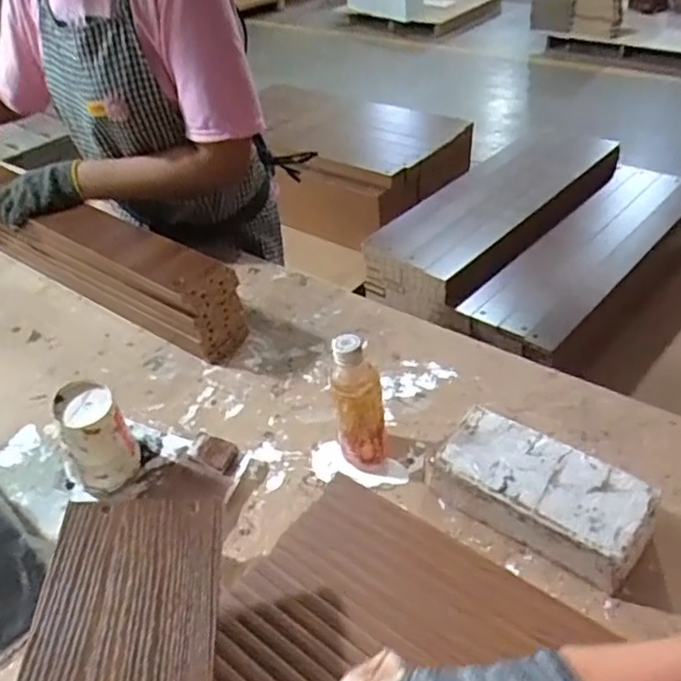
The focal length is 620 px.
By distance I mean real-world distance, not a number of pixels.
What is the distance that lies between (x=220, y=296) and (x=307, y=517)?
1.288ft

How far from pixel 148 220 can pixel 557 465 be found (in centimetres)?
81.1

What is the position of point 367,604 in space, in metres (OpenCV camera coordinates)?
(0.022, 0.210, 0.496)

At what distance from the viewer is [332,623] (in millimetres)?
487

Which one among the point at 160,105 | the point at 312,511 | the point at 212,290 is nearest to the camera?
the point at 312,511

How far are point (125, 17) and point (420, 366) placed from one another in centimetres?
63.8

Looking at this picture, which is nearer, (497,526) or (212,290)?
(497,526)

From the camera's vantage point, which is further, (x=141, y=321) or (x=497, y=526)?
(x=141, y=321)

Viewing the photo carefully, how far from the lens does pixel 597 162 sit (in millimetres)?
2486

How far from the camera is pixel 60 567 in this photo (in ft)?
1.42

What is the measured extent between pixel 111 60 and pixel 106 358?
0.44 m

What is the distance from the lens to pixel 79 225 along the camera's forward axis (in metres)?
0.98

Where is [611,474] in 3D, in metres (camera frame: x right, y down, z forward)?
(0.272, 0.135, 0.623)

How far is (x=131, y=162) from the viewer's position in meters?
1.01

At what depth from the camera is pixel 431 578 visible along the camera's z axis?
502 millimetres

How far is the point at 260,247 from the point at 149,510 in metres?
0.76

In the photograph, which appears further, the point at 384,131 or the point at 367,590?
the point at 384,131

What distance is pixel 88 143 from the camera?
3.414 feet

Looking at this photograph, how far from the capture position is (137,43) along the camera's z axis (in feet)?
2.93

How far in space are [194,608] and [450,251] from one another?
1.59 metres

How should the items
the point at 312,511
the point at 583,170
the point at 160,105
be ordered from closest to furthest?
the point at 312,511 < the point at 160,105 < the point at 583,170

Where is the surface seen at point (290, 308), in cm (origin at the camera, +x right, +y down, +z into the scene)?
(-8.0, -5.1, 99.5)

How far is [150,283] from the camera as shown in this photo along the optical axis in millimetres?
852
